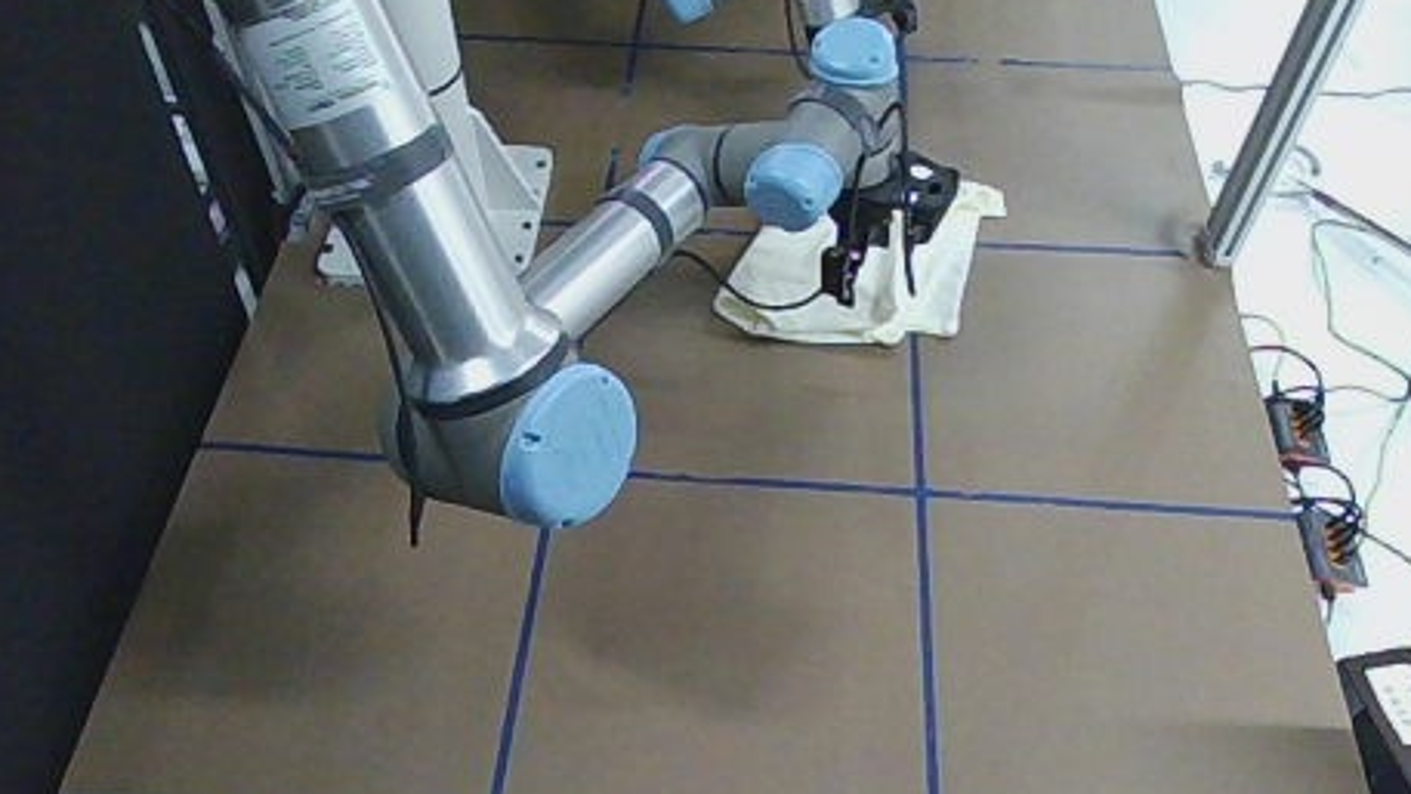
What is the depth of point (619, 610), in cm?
115.1
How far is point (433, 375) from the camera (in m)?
0.752
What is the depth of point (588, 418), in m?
0.776
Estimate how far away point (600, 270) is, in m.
0.982
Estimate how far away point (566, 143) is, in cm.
157.5
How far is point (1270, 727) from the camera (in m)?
1.081
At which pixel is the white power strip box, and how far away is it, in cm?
(1409, 705), 113.1 cm
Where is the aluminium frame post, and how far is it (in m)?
(1319, 20), 1.164 m
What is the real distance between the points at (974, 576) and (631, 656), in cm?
36.3
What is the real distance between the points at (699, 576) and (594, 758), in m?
0.221
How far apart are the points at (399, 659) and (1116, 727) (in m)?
0.692
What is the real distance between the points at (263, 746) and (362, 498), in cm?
28.6
